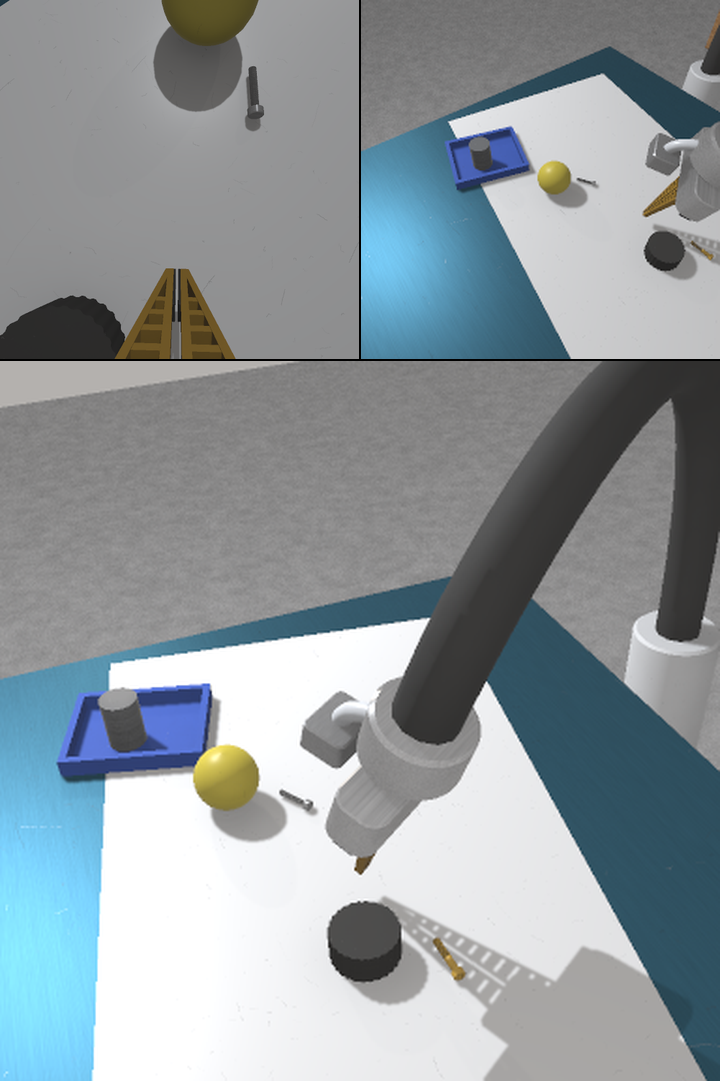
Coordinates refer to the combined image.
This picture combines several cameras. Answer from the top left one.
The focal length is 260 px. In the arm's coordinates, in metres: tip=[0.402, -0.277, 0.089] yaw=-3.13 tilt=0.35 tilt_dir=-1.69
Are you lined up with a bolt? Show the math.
Bolt: pixel (254, 109)
Going straight down, the gripper lands at: (174, 271)
Error right in the image: about 0.045 m
Error up in the image: about 0.091 m
Image right, in the arm's axes = (cos(yaw), sin(yaw)) = (cos(-3.13), sin(-3.13)) = (-1.000, -0.012)
Image up, in the arm's axes = (-sin(yaw), cos(yaw)) = (0.012, -1.000)
Move = error right * image right + error up * image up = 0.045 * (-1.000, -0.012) + 0.091 * (0.012, -1.000) = (-0.044, -0.092) m
Target = tip + move = (0.402, -0.277) + (-0.044, -0.092) = (0.358, -0.369) m
Length of the move = sqrt((-0.044)^2 + (-0.092)^2) = 0.102 m
Lined up (within 0.02 m)? 0.102 >= 0.02, so no
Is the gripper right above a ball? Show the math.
Ball: pixel (208, 11)
Going straight down, the gripper lands at: (174, 271)
Error right in the image: about 0.013 m
Error up in the image: about 0.129 m
Image right, in the arm's axes = (cos(yaw), sin(yaw)) = (cos(-3.13), sin(-3.13)) = (-1.000, -0.012)
Image up, in the arm's axes = (-sin(yaw), cos(yaw)) = (0.012, -1.000)
Move = error right * image right + error up * image up = 0.013 * (-1.000, -0.012) + 0.129 * (0.012, -1.000) = (-0.011, -0.129) m
Target = tip + move = (0.402, -0.277) + (-0.011, -0.129) = (0.391, -0.406) m
Length of the move = sqrt((-0.011)^2 + (-0.129)^2) = 0.129 m
Lined up (within 0.02 m)? 0.129 >= 0.02, so no
